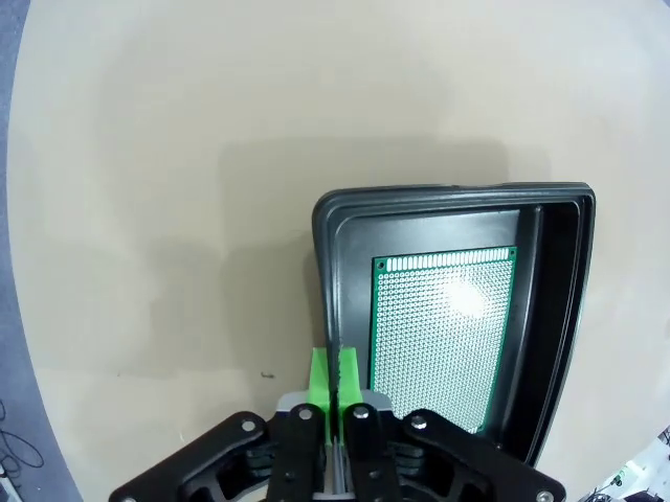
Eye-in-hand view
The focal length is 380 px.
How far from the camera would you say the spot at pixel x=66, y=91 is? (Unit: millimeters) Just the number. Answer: 110
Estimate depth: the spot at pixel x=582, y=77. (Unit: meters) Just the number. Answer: 0.182
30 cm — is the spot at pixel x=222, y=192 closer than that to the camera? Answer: Yes
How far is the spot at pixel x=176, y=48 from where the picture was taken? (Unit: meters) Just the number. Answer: 0.120
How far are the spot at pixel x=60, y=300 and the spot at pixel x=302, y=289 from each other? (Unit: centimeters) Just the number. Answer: 10.4
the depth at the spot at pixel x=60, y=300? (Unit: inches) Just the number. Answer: 4.9
